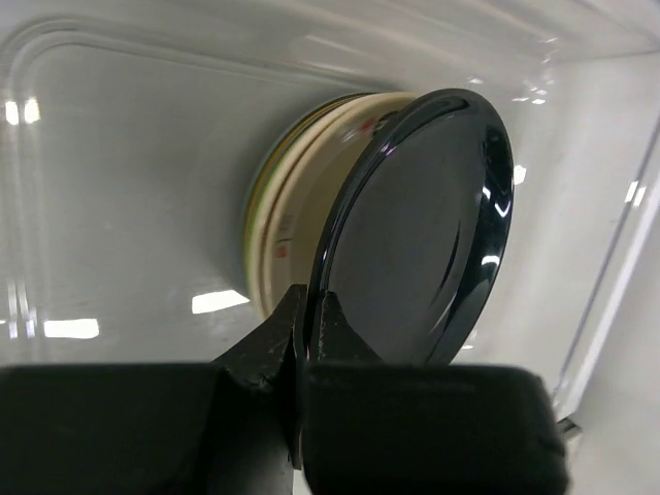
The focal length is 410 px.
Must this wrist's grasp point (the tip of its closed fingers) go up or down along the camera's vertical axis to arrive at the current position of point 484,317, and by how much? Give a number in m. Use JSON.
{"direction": "down", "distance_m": 0.049}

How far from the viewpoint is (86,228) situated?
0.182m

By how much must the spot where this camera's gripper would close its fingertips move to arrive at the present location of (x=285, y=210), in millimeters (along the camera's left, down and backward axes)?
(15, -35, -38)

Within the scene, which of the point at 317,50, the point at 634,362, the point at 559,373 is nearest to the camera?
the point at 317,50

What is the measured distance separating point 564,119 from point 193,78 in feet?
1.077

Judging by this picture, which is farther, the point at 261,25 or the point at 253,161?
the point at 253,161

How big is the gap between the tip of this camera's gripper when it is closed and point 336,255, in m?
0.017

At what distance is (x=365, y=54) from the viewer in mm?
230

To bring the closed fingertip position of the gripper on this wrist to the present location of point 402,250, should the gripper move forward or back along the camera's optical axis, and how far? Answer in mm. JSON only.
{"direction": "forward", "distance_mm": 31}

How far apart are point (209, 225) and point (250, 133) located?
0.052 meters

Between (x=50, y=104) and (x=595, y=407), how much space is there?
82.9 centimetres

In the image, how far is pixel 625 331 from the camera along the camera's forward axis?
63.0cm

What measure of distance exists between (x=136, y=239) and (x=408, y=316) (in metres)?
0.139

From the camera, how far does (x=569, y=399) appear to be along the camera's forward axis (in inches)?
25.36

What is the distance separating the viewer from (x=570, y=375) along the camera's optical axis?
606 mm

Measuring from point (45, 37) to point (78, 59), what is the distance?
12 mm

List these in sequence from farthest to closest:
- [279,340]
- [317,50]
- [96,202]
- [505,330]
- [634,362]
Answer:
[634,362]
[505,330]
[317,50]
[96,202]
[279,340]

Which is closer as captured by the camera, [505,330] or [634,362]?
[505,330]

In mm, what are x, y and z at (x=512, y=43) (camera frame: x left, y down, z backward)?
(-132, -150, -291)

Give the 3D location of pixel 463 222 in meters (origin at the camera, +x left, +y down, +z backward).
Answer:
(-0.070, -0.015, -0.211)

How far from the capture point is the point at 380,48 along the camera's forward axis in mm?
233

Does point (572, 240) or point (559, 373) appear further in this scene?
point (559, 373)

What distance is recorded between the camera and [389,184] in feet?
0.525

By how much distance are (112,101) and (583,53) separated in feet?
1.212

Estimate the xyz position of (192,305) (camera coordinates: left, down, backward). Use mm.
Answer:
(76, 30, -224)

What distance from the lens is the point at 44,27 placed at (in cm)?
15.1

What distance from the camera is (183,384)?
0.033 m
